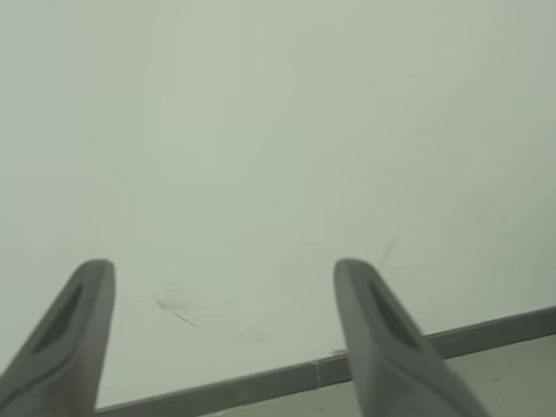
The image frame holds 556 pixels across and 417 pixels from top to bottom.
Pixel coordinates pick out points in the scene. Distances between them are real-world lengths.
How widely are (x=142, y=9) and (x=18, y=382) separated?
0.44 m

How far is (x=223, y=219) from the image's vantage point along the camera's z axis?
57.1cm

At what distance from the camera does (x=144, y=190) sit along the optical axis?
1.772ft

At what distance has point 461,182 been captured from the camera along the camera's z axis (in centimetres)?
60.0

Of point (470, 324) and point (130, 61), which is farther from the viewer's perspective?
point (470, 324)

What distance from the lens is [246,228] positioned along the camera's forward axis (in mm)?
581

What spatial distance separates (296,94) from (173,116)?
11.6 cm

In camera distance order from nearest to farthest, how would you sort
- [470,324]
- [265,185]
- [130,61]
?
[130,61] < [265,185] < [470,324]

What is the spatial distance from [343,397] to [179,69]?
17.13 inches

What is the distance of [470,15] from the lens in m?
0.51

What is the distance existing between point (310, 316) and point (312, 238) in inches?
4.22

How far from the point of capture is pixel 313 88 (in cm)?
52.0

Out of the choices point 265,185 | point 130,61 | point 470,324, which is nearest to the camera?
point 130,61

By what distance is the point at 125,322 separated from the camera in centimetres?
60.4

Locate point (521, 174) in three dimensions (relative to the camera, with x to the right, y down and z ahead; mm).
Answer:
(259, -36, 609)

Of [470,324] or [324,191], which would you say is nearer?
[324,191]

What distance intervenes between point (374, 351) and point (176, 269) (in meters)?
0.52

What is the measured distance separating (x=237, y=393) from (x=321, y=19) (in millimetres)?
447

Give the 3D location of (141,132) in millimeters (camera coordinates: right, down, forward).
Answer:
(-126, -71, 511)

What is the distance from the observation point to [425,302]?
67.3 centimetres

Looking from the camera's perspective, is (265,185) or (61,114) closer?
(61,114)

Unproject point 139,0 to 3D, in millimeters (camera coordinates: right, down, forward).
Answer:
(-115, -174, 456)

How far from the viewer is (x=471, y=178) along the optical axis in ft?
1.97
